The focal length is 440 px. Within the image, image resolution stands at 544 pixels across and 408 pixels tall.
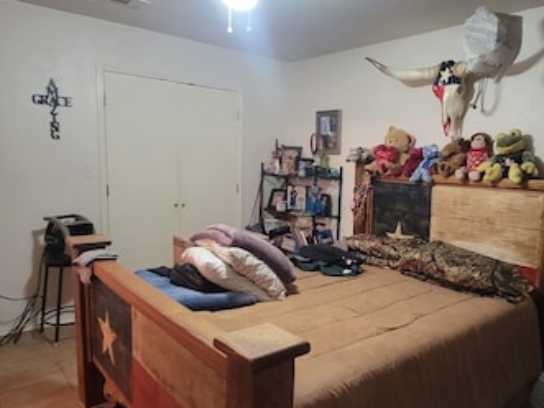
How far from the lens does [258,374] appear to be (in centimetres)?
104

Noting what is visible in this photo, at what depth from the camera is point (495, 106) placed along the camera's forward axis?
2.69m

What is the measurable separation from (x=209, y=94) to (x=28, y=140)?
1.43 metres

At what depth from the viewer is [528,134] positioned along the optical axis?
252 centimetres

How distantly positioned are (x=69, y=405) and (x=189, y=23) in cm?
262

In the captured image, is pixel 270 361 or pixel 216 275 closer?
pixel 270 361

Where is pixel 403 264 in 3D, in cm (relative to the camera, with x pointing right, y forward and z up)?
(85, 271, -38)

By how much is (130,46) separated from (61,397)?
8.27ft

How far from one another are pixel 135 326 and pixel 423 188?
83.9 inches

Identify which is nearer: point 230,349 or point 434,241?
point 230,349

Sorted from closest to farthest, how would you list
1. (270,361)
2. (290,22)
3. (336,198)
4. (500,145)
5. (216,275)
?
(270,361) < (216,275) < (500,145) < (290,22) < (336,198)

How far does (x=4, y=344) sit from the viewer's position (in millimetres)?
3274

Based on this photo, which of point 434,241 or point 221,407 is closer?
point 221,407

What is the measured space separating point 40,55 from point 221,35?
1.27 meters

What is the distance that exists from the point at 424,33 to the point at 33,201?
10.1ft

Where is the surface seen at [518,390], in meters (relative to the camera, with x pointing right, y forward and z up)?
(1.23, 2.01, -0.93)

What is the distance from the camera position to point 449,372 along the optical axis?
5.63 feet

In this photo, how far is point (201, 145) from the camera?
13.4 feet

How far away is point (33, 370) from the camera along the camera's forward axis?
2.88 m

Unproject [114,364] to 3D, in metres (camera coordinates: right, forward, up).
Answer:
(-0.67, 2.04, -0.71)

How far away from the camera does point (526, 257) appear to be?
2.43m

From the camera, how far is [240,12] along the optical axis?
311cm

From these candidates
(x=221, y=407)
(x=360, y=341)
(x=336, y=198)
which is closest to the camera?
(x=221, y=407)
